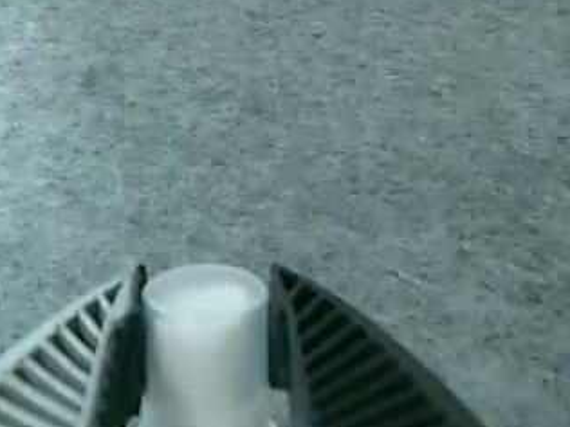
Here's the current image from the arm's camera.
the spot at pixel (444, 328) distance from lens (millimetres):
332
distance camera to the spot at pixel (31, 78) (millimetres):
413
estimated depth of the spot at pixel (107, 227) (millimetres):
357
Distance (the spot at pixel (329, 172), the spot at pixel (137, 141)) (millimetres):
94
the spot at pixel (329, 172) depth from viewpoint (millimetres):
383
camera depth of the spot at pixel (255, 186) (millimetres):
379
